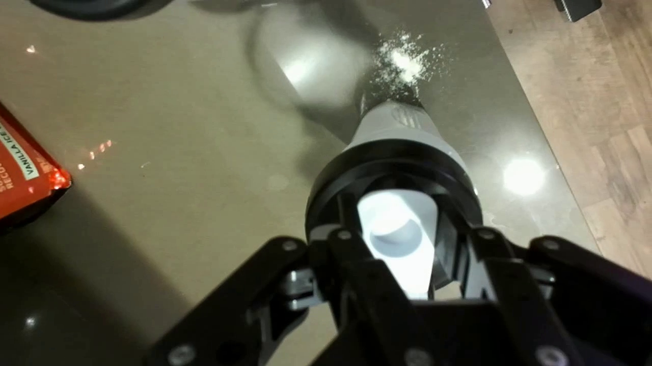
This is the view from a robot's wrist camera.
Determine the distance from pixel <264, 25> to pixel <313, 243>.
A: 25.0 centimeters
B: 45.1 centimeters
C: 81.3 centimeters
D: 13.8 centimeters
A
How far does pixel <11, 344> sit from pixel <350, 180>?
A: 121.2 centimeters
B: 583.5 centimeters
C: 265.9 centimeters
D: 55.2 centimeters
D
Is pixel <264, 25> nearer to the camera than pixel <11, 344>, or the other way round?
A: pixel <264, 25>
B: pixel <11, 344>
A
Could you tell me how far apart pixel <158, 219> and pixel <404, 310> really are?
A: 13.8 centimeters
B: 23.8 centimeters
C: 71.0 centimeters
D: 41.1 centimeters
D
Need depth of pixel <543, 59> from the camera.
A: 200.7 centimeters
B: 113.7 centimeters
B
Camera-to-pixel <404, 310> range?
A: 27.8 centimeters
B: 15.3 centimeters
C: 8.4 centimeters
C
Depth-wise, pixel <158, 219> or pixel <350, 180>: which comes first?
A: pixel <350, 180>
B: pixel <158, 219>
A
